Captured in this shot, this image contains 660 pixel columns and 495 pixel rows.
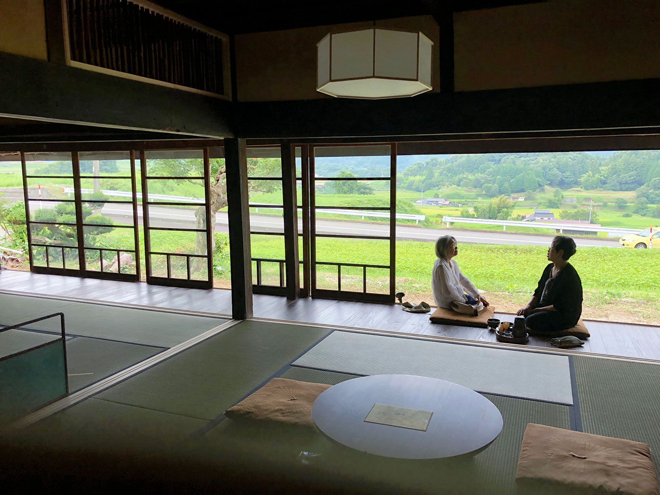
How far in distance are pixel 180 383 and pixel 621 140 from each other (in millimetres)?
5097

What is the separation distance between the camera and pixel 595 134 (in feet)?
17.5

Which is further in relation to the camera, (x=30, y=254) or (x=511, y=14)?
(x=30, y=254)

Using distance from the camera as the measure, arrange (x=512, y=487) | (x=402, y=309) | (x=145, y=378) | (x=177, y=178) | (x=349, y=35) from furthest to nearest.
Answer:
(x=177, y=178), (x=402, y=309), (x=145, y=378), (x=349, y=35), (x=512, y=487)

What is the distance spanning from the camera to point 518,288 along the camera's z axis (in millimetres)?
9891

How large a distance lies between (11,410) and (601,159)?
10580mm

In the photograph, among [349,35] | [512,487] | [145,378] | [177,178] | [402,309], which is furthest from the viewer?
[177,178]

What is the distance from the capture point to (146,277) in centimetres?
810

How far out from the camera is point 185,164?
24.9ft

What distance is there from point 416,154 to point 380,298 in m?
1.93

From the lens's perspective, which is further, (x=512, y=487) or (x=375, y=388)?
(x=375, y=388)

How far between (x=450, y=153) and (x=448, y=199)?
5.14m

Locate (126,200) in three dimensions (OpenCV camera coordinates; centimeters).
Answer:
(-329, -76, 807)

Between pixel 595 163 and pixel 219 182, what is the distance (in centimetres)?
734

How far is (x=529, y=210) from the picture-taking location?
1058 centimetres

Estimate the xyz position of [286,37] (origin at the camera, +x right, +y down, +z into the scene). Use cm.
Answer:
(-44, -212, 505)

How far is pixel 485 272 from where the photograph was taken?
10383mm

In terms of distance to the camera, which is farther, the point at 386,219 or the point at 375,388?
the point at 386,219

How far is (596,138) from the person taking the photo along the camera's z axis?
5.52 m

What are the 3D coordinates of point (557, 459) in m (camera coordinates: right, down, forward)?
(1.12, 1.05, 2.47)

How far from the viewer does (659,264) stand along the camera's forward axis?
9.16m

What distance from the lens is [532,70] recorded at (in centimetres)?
429

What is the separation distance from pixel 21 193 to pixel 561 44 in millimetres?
9366
